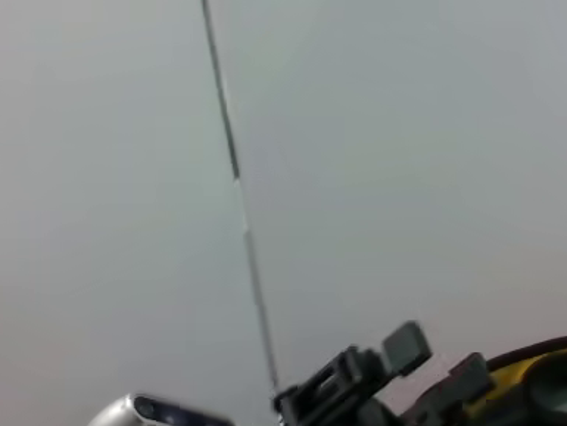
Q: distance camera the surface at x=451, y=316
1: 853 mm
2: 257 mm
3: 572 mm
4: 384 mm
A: 1
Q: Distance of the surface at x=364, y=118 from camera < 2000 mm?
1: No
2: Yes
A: 2
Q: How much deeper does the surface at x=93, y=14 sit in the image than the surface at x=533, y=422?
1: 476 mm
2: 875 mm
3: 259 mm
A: 3
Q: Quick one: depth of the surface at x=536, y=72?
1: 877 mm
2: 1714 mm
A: 1
